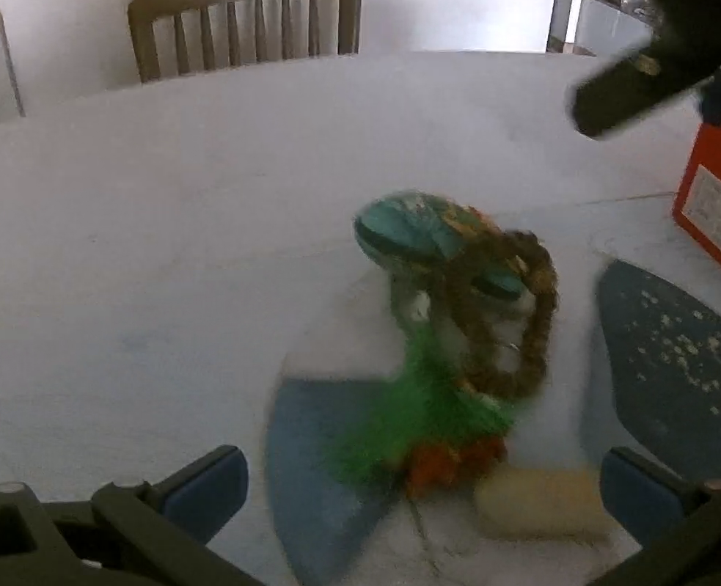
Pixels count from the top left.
Does the small beige block located at <543, 503> lie beyond 20 centimetres of the camera?
No.

Point <466, 285>: more than 30 centimetres from the lens or not?
No.

Is point <580, 356> more in the foreground than the table located at <73, 279>?
Yes.

Which one's further back, point <133, 308> or point <582, 372>? Answer in a sentence.
Point <133, 308> is further.

